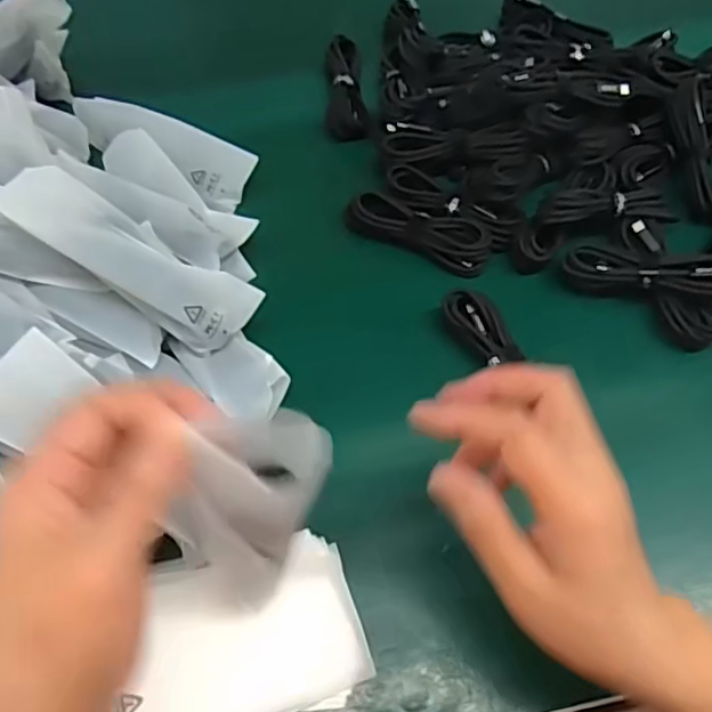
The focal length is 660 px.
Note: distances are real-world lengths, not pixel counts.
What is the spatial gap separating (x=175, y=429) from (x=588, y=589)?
6.63 inches

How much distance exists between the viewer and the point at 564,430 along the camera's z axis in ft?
0.914

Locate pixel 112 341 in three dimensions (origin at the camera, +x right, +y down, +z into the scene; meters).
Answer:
(-0.149, -0.009, 0.405)

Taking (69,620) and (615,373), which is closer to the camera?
(69,620)

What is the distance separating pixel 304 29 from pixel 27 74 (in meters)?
0.285

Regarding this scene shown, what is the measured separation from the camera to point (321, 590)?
0.366 metres

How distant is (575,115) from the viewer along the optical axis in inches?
19.95

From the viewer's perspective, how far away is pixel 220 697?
0.344 meters

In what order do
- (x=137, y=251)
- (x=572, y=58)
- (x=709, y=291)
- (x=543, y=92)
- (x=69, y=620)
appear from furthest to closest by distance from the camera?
(x=572, y=58) → (x=543, y=92) → (x=709, y=291) → (x=137, y=251) → (x=69, y=620)

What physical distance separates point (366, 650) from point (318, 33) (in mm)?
612

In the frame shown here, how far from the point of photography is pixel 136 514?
227 millimetres

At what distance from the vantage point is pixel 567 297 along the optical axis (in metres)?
0.486

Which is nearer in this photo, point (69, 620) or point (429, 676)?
point (69, 620)

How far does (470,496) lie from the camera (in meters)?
0.273

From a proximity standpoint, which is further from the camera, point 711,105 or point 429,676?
point 711,105

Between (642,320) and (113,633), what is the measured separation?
1.306 feet

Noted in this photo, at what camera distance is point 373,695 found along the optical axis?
34.7 centimetres

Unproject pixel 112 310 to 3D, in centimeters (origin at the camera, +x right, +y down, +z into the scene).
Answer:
(-15.1, -2.8, 41.1)

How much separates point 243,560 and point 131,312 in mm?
183

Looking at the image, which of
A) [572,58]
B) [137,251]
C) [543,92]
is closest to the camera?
[137,251]

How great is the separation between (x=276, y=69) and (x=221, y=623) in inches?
22.57

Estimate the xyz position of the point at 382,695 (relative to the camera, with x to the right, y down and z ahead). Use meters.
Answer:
(0.014, 0.178, 0.347)

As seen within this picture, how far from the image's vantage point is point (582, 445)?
0.277 metres
